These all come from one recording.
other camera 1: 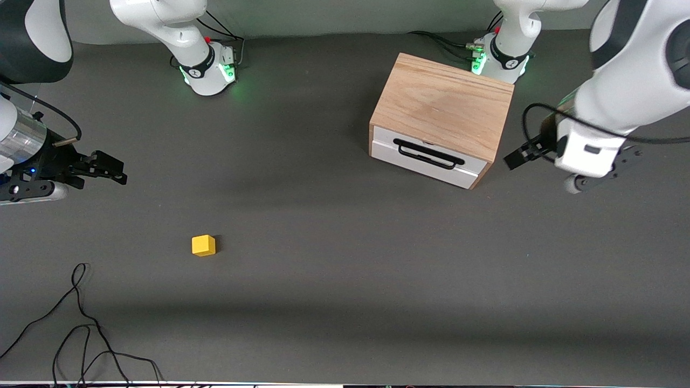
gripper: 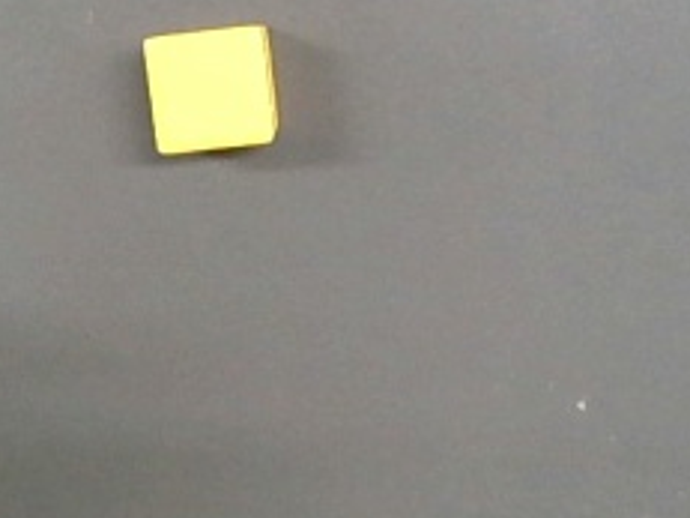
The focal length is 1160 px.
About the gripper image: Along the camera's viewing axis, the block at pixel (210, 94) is 49cm out.
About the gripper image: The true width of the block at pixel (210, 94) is 6cm.
